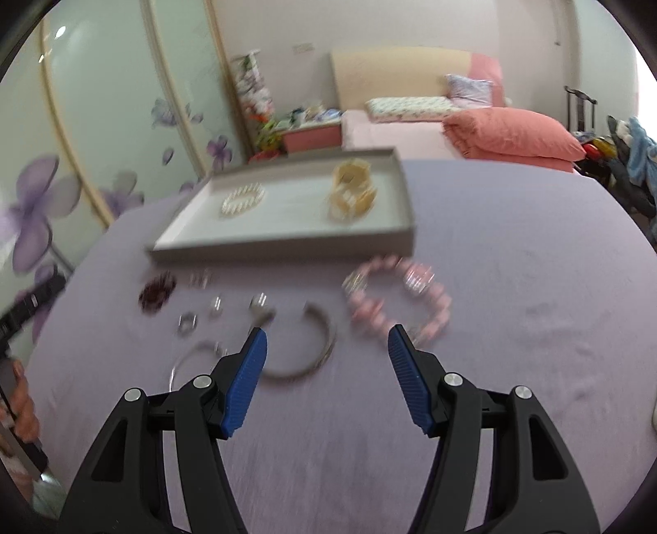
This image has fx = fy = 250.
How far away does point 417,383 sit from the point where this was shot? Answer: 0.076 meters
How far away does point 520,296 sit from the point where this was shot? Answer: 0.170 meters
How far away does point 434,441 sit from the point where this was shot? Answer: 0.116 meters
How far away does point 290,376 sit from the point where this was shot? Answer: 0.165 meters
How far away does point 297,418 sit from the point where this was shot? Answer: 0.143 meters
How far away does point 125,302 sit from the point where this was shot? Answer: 0.252 meters
